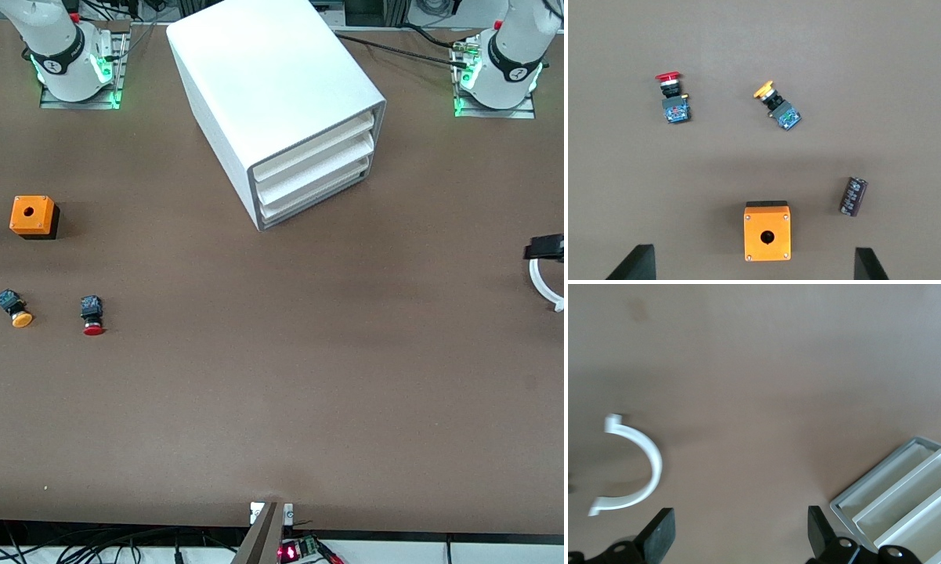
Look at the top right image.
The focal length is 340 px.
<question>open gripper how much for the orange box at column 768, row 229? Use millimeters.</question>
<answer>It measures about 74 mm.</answer>
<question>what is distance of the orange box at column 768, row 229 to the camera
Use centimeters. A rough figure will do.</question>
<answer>Roughly 53 cm from the viewpoint.</answer>
